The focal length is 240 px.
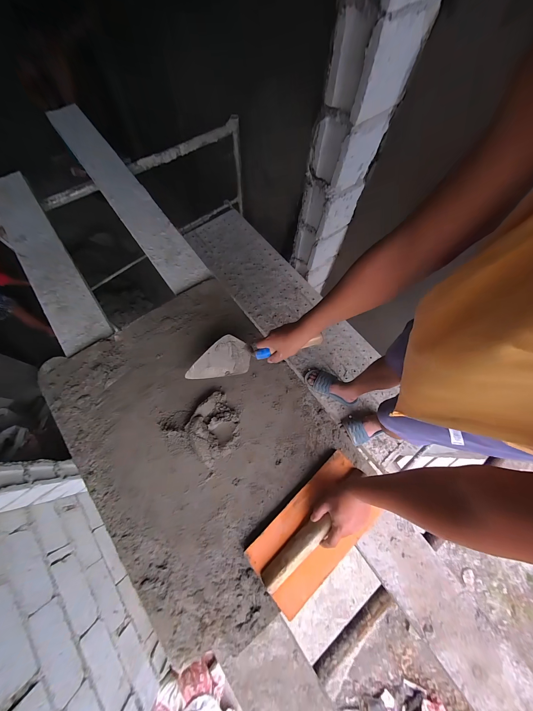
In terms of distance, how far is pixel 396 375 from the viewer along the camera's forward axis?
2.628 feet

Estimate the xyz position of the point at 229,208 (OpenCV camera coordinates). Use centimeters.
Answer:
(-24.8, -100.1, 166.0)

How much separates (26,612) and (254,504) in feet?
5.138

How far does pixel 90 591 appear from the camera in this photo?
1.535 m

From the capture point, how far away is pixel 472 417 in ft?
0.916

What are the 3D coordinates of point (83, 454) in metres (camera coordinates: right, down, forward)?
(-0.480, 0.261, 0.642)

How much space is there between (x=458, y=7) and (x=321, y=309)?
818 millimetres

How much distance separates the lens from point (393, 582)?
581 millimetres

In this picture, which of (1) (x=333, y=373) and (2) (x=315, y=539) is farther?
(1) (x=333, y=373)

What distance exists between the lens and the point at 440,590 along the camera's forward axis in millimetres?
574

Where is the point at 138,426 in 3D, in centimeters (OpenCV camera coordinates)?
(-34.9, 19.4, 66.9)

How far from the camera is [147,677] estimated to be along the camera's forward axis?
146.6cm

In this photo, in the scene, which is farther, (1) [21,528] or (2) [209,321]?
(1) [21,528]

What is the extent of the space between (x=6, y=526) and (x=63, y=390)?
1362 mm

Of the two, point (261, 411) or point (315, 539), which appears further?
point (261, 411)

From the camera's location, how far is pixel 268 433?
67.3cm

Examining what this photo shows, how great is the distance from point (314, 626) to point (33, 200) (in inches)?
119.89

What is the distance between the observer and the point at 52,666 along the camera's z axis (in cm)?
113.5

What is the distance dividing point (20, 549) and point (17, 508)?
0.223 metres

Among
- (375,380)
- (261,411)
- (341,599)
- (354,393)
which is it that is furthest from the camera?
(341,599)

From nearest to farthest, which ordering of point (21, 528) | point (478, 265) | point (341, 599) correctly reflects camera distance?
point (478, 265) → point (21, 528) → point (341, 599)

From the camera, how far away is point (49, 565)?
1.426m

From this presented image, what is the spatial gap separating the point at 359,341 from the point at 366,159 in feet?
2.521
